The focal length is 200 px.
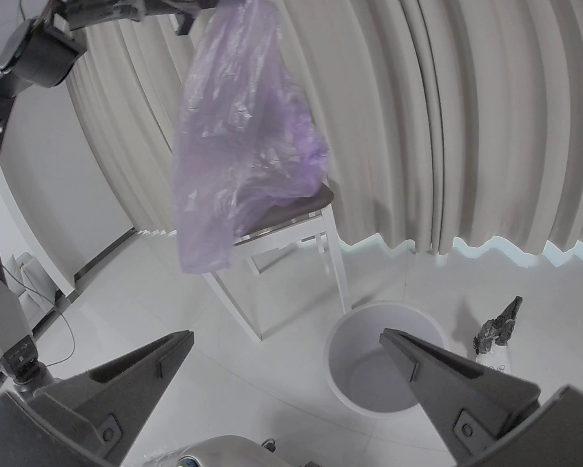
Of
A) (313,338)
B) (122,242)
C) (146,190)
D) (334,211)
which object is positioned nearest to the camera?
(313,338)

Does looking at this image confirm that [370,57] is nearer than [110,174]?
Yes

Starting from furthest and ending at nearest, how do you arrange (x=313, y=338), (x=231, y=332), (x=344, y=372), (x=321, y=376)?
(x=231, y=332) > (x=313, y=338) > (x=321, y=376) > (x=344, y=372)

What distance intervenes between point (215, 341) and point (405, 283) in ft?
2.485

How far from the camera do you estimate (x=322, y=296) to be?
30.03 inches

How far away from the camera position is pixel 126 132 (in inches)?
52.15

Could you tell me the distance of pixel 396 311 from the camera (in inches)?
15.23

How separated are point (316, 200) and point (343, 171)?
0.392 metres

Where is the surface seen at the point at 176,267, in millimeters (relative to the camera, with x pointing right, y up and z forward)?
(-823, -245, 1318)

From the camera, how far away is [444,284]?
24.13 inches

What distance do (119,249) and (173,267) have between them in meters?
1.764

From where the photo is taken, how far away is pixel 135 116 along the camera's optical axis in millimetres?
1164

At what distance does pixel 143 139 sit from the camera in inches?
50.59

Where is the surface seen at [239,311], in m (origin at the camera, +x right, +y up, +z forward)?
(-0.158, -0.238, 0.584)

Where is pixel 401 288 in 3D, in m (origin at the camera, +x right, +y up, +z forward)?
(0.400, -0.198, 0.672)

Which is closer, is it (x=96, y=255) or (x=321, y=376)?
(x=321, y=376)

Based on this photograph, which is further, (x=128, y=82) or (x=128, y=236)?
(x=128, y=236)

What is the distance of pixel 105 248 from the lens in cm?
225.2

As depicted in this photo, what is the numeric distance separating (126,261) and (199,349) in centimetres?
176.7

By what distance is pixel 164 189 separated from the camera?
1.555 m

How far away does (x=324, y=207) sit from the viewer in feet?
1.494

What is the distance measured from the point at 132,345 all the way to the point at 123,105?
1712mm

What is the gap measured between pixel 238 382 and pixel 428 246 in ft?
2.779
